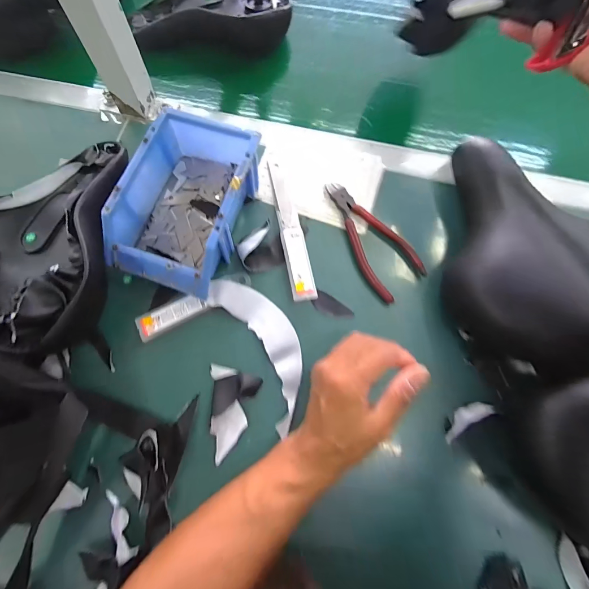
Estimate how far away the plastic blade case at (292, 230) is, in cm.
39.5
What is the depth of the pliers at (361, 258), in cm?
38.7
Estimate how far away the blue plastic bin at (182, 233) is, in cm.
37.1
